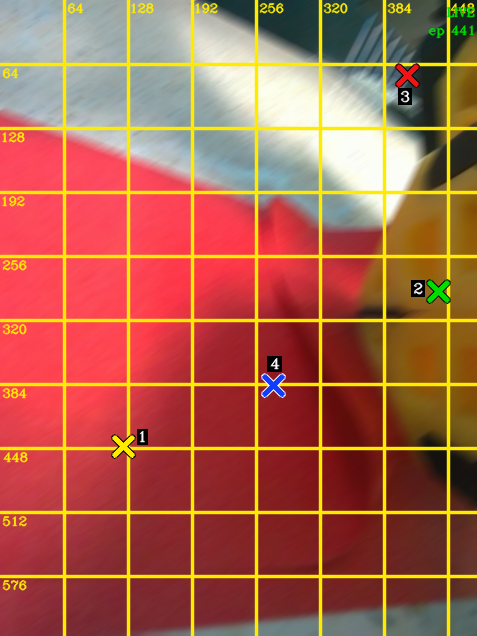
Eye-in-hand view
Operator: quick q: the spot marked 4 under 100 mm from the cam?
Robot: yes
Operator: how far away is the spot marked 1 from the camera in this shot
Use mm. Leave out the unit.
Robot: 50
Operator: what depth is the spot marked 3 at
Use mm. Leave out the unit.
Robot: 625
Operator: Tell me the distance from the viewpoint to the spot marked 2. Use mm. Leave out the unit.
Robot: 58
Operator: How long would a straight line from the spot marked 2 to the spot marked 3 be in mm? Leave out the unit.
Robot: 733
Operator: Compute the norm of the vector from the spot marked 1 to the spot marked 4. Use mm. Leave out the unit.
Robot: 28
